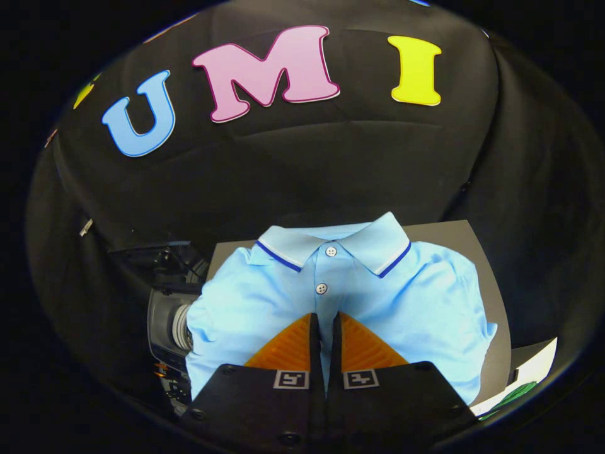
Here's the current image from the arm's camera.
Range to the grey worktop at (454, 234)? About 22.2 cm
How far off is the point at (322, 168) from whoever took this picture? About 60.5 cm
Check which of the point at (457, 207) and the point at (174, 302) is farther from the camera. The point at (457, 207)
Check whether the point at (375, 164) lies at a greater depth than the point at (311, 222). No
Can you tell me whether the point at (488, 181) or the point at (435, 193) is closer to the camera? The point at (488, 181)
